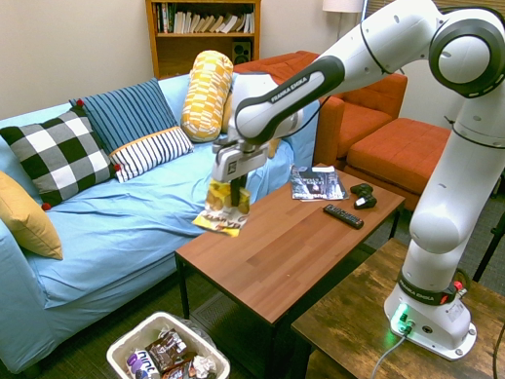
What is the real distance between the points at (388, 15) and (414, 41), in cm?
6.2
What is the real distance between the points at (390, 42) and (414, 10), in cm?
5.7
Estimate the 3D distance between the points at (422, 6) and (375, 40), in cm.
8.5
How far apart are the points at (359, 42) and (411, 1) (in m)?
0.098
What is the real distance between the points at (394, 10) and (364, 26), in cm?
5.3
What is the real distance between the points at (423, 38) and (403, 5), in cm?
6.4
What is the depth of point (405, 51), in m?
0.663
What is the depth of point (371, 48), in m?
0.667
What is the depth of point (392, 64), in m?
0.686
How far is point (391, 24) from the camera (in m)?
0.642
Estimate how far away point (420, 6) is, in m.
0.631
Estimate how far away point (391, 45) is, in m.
0.655
